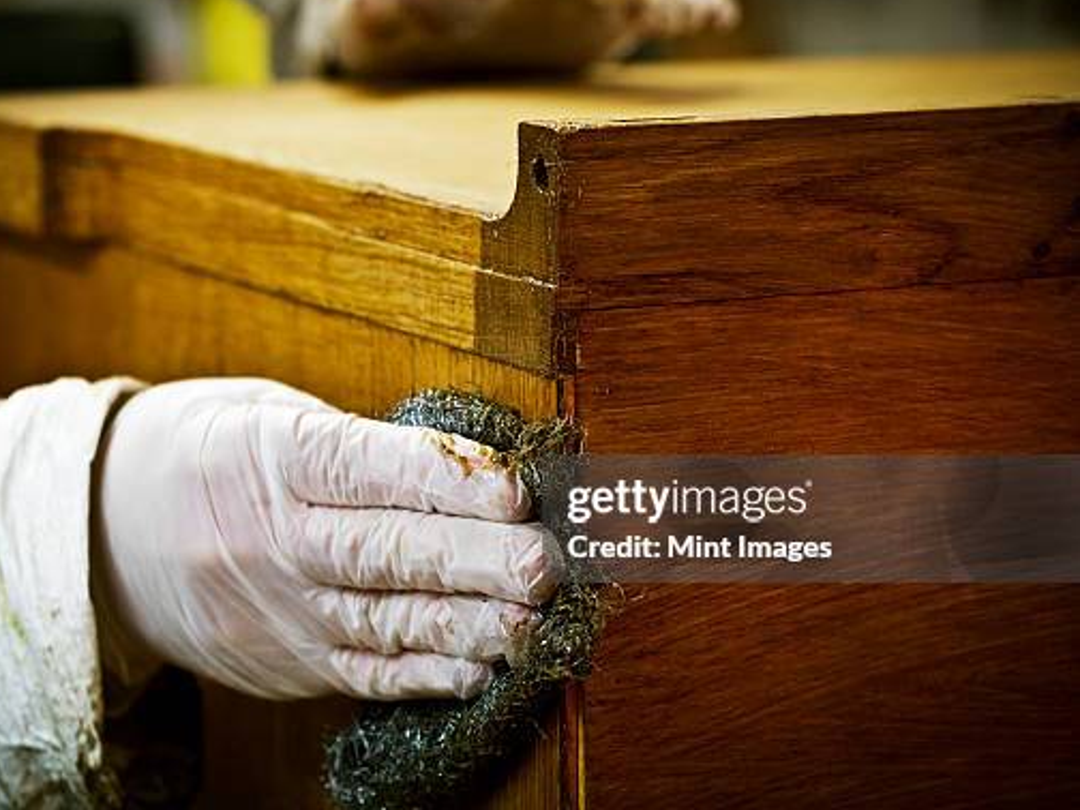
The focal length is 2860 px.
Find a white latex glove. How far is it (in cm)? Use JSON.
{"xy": [307, 547], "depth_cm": 100.8}
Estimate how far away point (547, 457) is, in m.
0.963
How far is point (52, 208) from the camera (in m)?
1.290
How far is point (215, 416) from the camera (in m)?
1.049
